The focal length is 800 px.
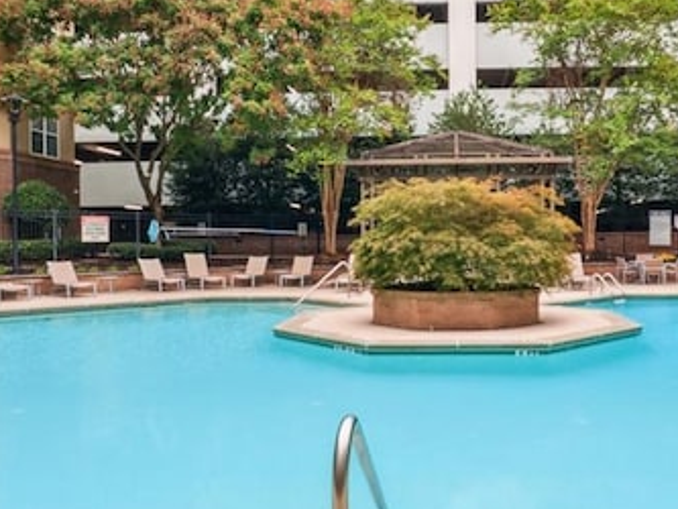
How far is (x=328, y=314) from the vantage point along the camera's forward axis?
14984 millimetres

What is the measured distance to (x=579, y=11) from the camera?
2294cm

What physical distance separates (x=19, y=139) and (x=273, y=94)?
992cm

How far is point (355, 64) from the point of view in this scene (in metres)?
23.2

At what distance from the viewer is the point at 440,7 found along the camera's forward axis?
104 feet

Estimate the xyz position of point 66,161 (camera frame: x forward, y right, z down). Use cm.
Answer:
(2964, -965, -331)

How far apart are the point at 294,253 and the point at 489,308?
51.4 feet

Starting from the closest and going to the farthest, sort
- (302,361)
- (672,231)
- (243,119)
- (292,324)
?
(302,361) → (292,324) → (243,119) → (672,231)

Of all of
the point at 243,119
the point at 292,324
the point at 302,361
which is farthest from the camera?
the point at 243,119

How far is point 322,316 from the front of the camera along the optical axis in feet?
48.1

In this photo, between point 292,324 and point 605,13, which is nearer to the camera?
point 292,324

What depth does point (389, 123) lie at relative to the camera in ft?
78.1

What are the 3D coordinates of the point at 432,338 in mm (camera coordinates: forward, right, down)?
(11805, 1403, 1254)

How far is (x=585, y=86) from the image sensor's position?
25058 mm

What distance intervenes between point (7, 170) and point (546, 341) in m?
19.4

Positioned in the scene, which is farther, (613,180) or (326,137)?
(613,180)

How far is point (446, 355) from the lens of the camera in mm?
11498

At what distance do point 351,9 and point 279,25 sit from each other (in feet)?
8.02

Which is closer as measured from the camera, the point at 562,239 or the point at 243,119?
the point at 562,239

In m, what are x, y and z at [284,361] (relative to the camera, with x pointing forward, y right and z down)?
(11.27, -0.75, 1.49)

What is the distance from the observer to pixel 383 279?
13702 millimetres

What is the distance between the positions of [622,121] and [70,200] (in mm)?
18994

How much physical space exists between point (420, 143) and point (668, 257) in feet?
26.2
